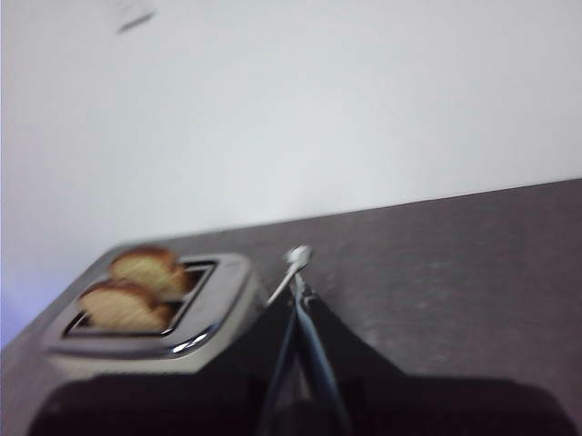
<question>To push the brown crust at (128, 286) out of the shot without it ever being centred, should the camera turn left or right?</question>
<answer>right</answer>
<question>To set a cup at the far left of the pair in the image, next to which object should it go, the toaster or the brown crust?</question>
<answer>the brown crust</answer>
